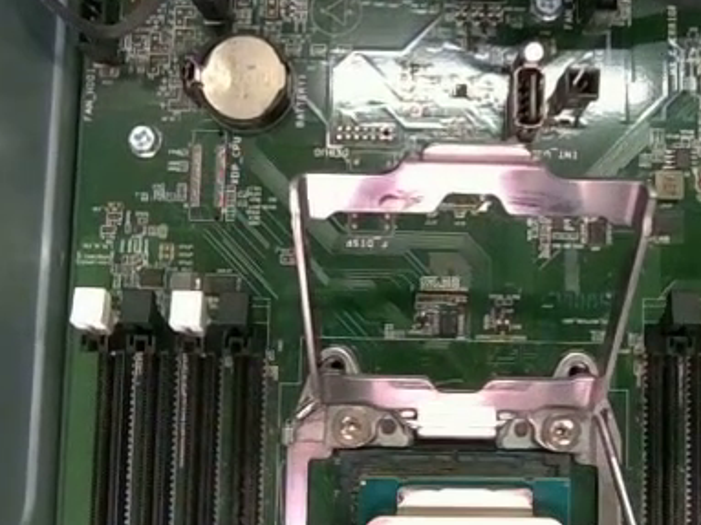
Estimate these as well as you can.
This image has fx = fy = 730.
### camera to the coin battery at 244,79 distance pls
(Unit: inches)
6.7 in.

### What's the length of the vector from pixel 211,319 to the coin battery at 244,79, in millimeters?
55 mm.

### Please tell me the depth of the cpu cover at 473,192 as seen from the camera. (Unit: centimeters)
16.8 cm.

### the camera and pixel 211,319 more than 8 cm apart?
Yes.

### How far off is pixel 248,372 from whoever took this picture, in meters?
0.167 m.

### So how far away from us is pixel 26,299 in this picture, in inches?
6.4 in.

